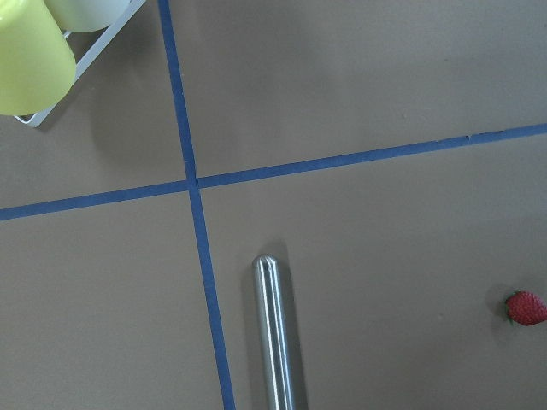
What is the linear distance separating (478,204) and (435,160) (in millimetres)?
59

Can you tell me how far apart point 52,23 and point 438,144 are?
32.8 centimetres

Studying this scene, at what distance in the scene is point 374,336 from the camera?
0.365 metres

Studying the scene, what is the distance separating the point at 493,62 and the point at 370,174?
0.550 feet

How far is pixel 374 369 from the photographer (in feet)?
1.192

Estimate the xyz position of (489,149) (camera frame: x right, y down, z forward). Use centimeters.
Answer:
(20.8, -5.6, 38.3)

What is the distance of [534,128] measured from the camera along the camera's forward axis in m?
0.387

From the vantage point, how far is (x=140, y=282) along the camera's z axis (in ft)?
1.152

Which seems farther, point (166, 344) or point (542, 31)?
point (542, 31)

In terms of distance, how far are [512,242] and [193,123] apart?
0.321 m

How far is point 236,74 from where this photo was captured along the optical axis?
367 mm

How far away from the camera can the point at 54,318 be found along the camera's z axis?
0.344 metres

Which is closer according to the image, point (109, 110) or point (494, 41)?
point (109, 110)

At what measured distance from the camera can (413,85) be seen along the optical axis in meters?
0.380

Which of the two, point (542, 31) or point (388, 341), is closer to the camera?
point (388, 341)

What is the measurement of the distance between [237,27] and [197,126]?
0.100m

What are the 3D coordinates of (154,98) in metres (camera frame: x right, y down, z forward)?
(-0.108, -0.099, 0.360)

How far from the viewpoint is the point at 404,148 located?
0.376 metres

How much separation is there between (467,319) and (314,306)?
0.478ft

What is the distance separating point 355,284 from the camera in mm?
366

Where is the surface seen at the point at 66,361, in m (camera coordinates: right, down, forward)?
(-0.180, 0.134, 0.343)
